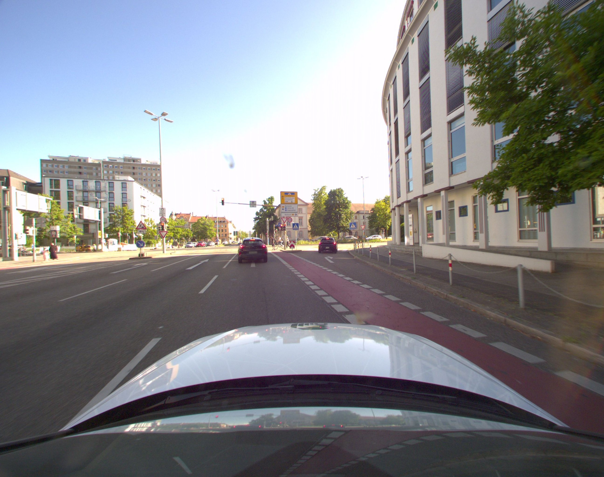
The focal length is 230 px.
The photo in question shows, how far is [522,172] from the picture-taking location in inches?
220

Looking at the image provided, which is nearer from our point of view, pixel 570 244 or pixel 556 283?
pixel 556 283

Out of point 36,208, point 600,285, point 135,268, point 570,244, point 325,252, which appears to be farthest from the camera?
point 36,208

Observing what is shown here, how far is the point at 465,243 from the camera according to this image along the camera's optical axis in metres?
14.0

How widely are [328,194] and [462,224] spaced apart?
56.5 metres

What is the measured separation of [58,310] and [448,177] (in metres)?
17.0

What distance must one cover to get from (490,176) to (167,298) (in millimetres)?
9128

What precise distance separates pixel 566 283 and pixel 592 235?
17.8ft

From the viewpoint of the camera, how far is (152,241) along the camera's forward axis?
2511 inches

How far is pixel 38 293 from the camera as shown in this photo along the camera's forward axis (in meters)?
6.62

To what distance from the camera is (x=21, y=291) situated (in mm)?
6913

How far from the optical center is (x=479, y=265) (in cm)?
965

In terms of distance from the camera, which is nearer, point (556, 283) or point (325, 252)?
point (556, 283)

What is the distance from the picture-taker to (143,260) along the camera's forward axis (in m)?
16.4

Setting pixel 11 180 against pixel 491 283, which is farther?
pixel 11 180

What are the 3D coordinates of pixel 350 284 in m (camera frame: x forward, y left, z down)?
(7.47, -1.46, 1.53)

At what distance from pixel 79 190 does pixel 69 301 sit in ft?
246

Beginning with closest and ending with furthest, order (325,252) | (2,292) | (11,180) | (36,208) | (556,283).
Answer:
(556,283), (2,292), (325,252), (36,208), (11,180)

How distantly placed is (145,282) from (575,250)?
15906 mm

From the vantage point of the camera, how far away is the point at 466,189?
544 inches

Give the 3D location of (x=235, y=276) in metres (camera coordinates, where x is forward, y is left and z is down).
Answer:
(9.05, 2.82, 1.54)

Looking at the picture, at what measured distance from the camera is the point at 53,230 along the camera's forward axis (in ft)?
152

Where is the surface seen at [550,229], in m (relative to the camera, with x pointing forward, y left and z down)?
(10.05, -10.84, -0.35)
